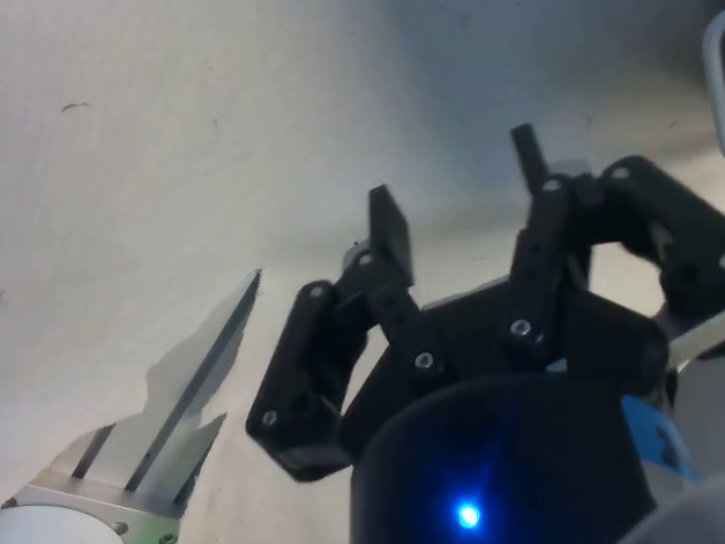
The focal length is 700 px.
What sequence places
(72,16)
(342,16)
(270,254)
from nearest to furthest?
(72,16)
(342,16)
(270,254)

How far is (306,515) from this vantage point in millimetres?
585

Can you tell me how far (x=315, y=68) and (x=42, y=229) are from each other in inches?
7.54

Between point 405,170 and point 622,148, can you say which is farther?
point 622,148

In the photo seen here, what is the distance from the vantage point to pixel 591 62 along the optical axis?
0.498 m

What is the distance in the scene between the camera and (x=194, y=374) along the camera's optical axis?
49.9 centimetres

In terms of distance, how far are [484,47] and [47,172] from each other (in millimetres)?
283

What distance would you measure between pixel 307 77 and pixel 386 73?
52 millimetres

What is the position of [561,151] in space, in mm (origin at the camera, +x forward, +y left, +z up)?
(520, -147, 88)

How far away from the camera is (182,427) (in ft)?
1.685

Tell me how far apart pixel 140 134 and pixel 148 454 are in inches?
9.27

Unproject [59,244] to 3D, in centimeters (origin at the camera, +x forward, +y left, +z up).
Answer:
(43.2, 18.5, 1.7)

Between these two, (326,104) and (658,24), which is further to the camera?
(658,24)

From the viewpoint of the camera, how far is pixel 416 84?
1.518 feet

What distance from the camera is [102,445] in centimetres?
50.1

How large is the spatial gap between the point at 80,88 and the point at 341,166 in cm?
16.3

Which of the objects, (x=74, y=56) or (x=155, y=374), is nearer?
(x=74, y=56)

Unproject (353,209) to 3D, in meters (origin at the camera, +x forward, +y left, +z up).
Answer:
(0.486, 0.006, 0.043)

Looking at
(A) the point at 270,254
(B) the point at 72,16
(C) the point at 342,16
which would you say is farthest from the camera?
(A) the point at 270,254

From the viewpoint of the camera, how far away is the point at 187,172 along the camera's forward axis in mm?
439

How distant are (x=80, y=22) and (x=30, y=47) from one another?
3.0 cm

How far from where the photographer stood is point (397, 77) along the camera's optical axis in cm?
45.7

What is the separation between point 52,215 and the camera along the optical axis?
42.4cm
